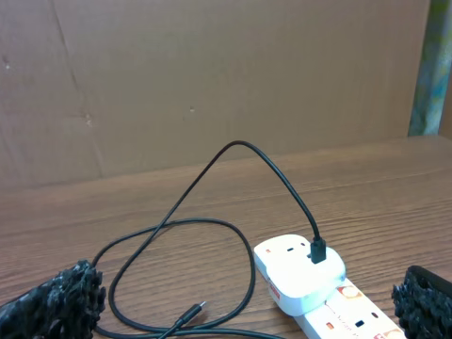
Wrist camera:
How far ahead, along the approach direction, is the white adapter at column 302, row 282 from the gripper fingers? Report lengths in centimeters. 12.7 cm
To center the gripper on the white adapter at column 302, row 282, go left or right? right
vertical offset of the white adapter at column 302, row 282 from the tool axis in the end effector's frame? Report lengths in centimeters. down by 12.7 cm
